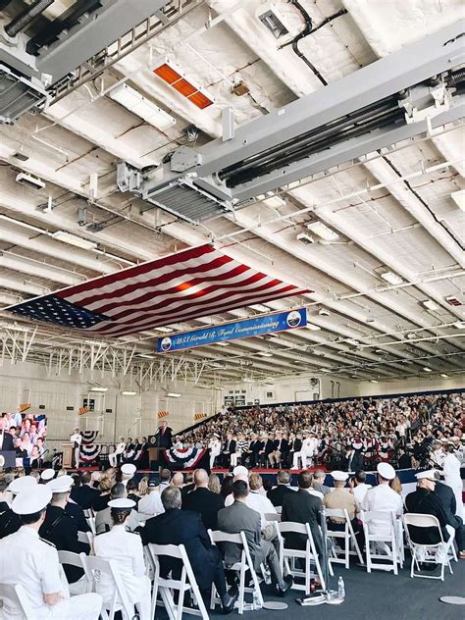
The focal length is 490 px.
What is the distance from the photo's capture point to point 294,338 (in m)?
22.2

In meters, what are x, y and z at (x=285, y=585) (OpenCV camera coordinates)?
(0.59, 3.06, 5.49)

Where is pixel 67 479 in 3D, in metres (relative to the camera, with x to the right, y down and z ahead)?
(-1.66, 1.70, 4.96)

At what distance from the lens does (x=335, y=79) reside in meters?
6.23

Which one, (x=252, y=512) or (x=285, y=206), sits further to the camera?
(x=285, y=206)

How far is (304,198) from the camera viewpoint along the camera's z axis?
8.98 meters

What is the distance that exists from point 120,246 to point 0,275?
4441mm

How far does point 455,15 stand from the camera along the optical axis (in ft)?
17.1

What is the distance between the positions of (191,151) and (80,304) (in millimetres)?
7862

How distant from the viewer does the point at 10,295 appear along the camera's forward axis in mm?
14766

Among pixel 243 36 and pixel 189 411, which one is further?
pixel 189 411

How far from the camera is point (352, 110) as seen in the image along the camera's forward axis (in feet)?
18.3

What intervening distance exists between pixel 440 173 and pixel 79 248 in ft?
26.0

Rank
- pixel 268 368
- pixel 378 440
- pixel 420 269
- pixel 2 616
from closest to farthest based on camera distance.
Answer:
pixel 2 616 → pixel 420 269 → pixel 378 440 → pixel 268 368

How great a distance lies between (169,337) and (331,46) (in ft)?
40.9

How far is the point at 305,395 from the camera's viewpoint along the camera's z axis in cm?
3325

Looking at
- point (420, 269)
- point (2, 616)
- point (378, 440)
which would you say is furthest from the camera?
point (378, 440)

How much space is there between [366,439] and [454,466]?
9218 mm

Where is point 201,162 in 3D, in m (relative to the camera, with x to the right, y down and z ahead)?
(-0.41, -1.95, 6.54)

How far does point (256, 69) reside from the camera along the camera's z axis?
6.11m

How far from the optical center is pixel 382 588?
18.0 feet

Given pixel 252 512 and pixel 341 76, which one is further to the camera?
pixel 341 76

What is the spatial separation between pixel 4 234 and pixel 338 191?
685 centimetres
